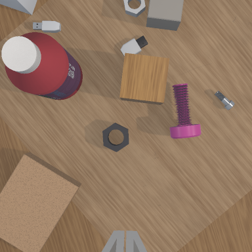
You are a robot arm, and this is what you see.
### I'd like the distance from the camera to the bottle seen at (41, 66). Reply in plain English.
Depth: 0.287 m.

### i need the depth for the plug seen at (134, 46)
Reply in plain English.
0.398 m or so.

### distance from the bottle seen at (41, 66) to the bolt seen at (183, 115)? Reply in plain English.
Roughly 0.180 m in a straight line.

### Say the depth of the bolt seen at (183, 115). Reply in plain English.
The bolt seen at (183, 115) sits about 0.381 m away.

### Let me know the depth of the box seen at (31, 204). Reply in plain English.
Looks like 0.390 m.

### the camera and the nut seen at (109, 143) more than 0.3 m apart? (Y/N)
Y.

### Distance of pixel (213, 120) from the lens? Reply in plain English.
0.404 m, roughly.

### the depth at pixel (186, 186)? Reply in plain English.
The depth is 0.407 m.

